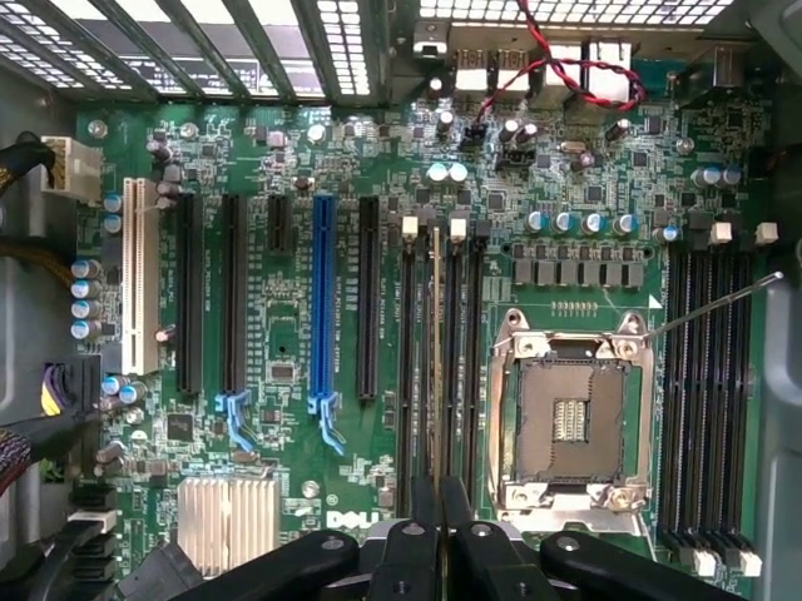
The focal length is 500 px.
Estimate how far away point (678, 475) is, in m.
0.232
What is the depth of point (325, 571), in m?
0.093
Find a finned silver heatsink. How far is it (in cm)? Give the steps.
Position in the image: (227, 513)
Opposite edges: (178, 527), (278, 527)
Apparent size = 278 - 178 = 100 px
Actual size ≈ 4.5 cm
Depth = focal length * actual size / apparent size = 500 * 4.5 / 100 = 22.5 cm
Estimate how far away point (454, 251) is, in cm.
22.3
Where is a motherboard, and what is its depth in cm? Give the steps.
Position in the image: (335, 306)
Opposite edges: (73, 310), (760, 331)
Apparent size = sqrt((760 - 73)^2 + (331 - 310)^2) = 687 px
Actual size ≈ 31.8 cm
Depth = focal length * actual size / apparent size = 500 * 31.8 / 687 = 23.1 cm
